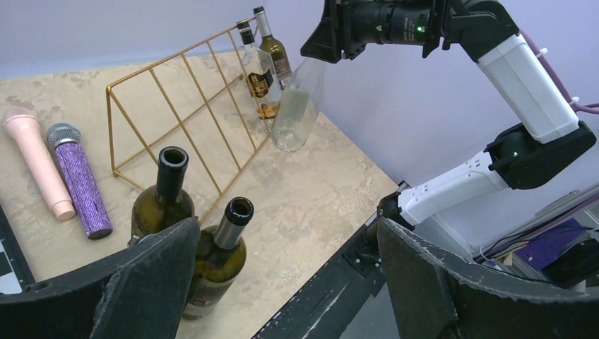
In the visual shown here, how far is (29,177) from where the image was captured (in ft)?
1.678

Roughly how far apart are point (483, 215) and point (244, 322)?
0.698 m

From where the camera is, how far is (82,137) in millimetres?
600

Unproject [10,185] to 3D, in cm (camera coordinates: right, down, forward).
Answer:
(-48.1, 2.2, 49.3)

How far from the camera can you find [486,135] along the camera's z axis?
0.757 metres

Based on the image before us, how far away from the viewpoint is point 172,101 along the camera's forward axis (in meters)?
0.762

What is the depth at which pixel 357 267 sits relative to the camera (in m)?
0.671

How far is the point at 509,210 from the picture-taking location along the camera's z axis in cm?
79.0

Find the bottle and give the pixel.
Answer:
[293,113]

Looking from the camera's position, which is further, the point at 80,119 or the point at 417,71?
the point at 417,71

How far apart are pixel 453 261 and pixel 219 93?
852 mm

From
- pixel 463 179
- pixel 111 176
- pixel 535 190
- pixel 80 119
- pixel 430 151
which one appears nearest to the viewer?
pixel 463 179

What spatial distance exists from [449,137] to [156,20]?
0.832 m

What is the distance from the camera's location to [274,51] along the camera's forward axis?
0.788m

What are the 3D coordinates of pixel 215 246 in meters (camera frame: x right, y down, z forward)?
(-0.105, 0.088, 0.360)

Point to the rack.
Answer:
[181,56]

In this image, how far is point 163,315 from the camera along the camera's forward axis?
0.104m

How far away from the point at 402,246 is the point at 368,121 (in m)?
0.873
